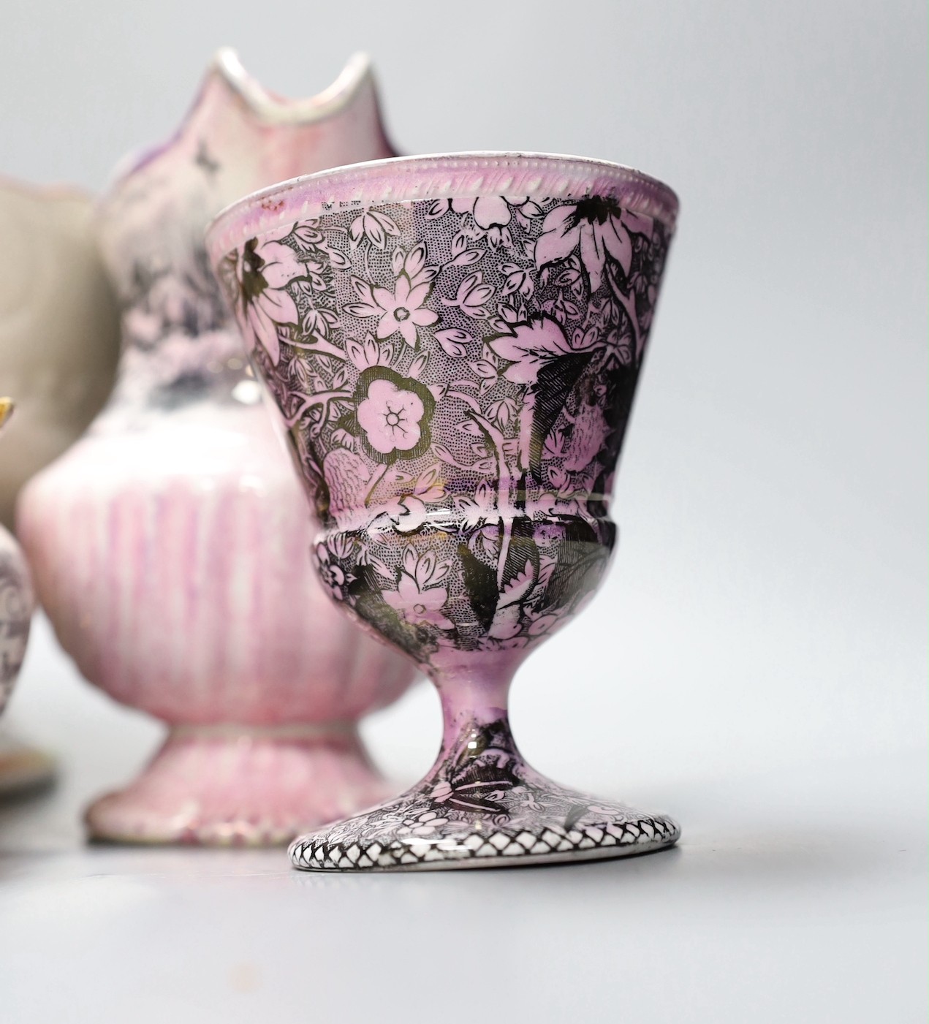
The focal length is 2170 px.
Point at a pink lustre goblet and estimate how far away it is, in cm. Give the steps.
Position in the image: (459, 451)
Opposite edges: (438, 158), (484, 865)
Size in pixels = √((484 − 438)² + (865 − 158)²) = 708 px
Real size ≈ 12.0 cm
Distance = focal length × real size ÷ size in pixels = 2170 × 12.0 ÷ 708 = 36.8 cm
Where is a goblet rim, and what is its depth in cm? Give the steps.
Position in the image: (435, 188)
Opposite edges: (210, 224), (669, 188)
Size in pixels = √((669 − 210)² + (224 − 188)²) = 460 px
Real size ≈ 7.7 cm
Distance = focal length × real size ÷ size in pixels = 2170 × 7.7 ÷ 460 = 36.3 cm
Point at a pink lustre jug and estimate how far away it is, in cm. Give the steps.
Position in the image: (208, 506)
Opposite edges: (214, 837), (220, 51)
Size in pixels = √((220 − 214)² + (837 − 51)²) = 786 px
Real size ≈ 16.4 cm
Distance = focal length × real size ÷ size in pixels = 2170 × 16.4 ÷ 786 = 45.3 cm
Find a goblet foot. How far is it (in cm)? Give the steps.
Position in the image: (484, 819)
Opposite edges: (290, 847), (671, 819)
Size in pixels = √((671 − 290)² + (847 − 819)²) = 382 px
Real size ≈ 6.5 cm
Distance = focal length × real size ÷ size in pixels = 2170 × 6.5 ÷ 382 = 36.9 cm
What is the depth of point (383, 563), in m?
0.373
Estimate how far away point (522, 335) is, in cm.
36.3
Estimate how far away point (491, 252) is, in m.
0.361
